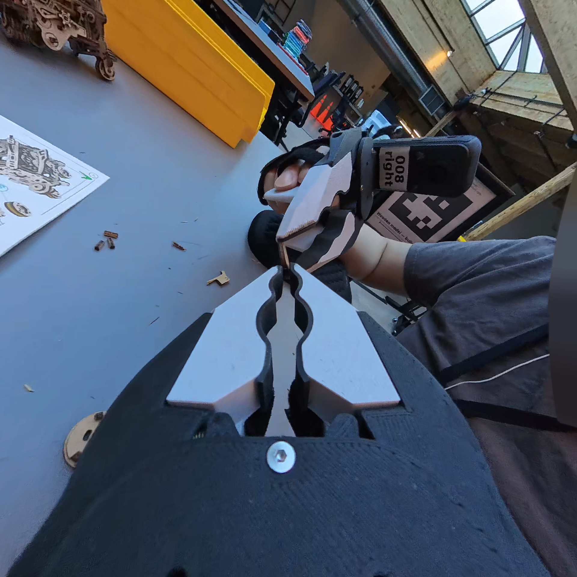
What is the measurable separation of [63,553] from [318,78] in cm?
441.6

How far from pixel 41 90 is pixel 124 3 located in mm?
203

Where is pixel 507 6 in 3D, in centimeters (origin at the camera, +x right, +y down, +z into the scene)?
(392.5, -505.5, 433.4)

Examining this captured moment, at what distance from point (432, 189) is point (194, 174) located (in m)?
0.278

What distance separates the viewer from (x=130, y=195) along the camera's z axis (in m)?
0.229

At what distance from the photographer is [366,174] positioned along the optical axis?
8.69 inches

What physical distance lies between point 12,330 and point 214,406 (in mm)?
141

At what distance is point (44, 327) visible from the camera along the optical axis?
136 millimetres

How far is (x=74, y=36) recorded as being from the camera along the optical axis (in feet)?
0.846

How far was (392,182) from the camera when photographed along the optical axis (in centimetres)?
24.0

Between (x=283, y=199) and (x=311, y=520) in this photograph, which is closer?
(x=311, y=520)

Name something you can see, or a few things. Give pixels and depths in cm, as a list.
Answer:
- disc (282, 254): 15.0 cm
- instruction sheet (31, 187): 17.2 cm
- assembled wooden model (53, 28): 24.3 cm

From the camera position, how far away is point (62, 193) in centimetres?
18.5

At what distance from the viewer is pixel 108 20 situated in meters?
0.331

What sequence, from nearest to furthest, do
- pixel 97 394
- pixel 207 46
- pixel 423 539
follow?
pixel 423 539
pixel 97 394
pixel 207 46

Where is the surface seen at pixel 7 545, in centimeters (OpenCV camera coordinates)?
(-10.8, 9.9, 9.3)

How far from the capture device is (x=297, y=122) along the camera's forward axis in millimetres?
2549

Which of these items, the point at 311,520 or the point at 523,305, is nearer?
the point at 311,520
